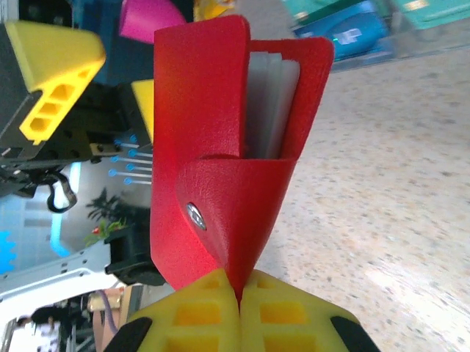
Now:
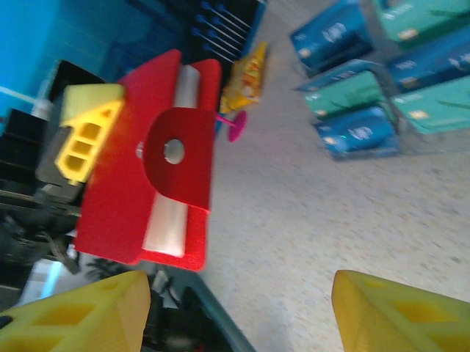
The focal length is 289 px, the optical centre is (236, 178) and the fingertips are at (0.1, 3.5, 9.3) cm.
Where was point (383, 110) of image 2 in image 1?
[375, 4]
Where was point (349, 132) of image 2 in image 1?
[336, 36]
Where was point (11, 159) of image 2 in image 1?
out of view
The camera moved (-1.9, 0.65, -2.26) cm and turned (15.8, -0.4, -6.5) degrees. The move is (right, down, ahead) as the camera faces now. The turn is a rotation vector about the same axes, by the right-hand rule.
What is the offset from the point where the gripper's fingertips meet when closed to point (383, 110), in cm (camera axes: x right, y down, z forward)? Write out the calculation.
In image 1: (375, 4)
Lens distortion: small
Corrected for the turn = (375, 4) rotated by (-15.8, 0.4, 6.5) degrees = (375, 113)
Shift in x = 375 - 383 = -8 px, too small to triangulate
Depth ~ 25.5 cm
Right of the camera ~ 13.2 cm
Down from the camera ~ -6.1 cm
Offset = (right, down, depth) - fingertips = (13.2, -6.1, 25.5) - (0.1, 3.5, 9.3) = (13.1, -9.6, 16.2) cm
Is that point where the fingertips would close? no
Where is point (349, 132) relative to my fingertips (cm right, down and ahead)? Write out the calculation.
In image 1: (336, 36)
Lens distortion: small
Corrected for the turn = (336, 36) rotated by (-15.8, 0.4, 6.5) degrees = (340, 136)
Shift in x = 340 - 349 = -9 px, too small to triangulate
Depth ~ 29.7 cm
Right of the camera ~ 11.8 cm
Down from the camera ~ -4.8 cm
Offset = (right, down, depth) - fingertips = (11.8, -4.8, 29.7) - (0.1, 3.5, 9.3) = (11.7, -8.3, 20.4) cm
Is that point where the fingertips would close? no
